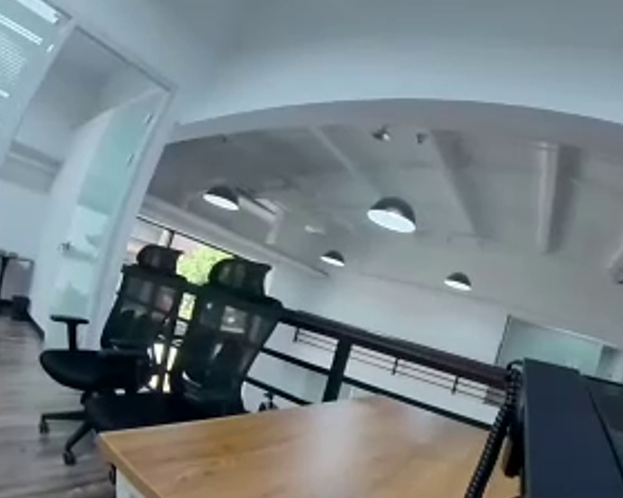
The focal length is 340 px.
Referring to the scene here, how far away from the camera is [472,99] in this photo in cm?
149.3

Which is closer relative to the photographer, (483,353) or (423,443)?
(423,443)

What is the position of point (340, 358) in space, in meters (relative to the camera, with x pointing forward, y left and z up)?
(1.522, -0.117, -0.498)

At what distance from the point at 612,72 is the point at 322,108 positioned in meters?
1.553

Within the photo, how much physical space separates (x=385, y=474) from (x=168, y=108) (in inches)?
126.38

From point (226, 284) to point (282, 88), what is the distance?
4.598 ft

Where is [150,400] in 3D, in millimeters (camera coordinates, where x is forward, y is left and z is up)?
(1511, 785, -645)

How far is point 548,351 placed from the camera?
4.740 meters

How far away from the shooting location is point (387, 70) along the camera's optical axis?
188.7 centimetres

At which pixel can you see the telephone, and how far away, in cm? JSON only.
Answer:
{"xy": [581, 449], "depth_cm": 11.0}

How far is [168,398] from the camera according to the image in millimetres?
1586

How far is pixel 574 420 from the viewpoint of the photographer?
13.5 centimetres

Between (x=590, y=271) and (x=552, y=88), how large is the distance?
5.032 m

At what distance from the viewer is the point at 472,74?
156.0 cm

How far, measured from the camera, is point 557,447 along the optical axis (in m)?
0.116

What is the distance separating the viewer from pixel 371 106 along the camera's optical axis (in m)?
1.890

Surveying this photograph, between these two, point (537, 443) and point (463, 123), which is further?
point (463, 123)

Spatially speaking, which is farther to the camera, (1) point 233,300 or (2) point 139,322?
(2) point 139,322
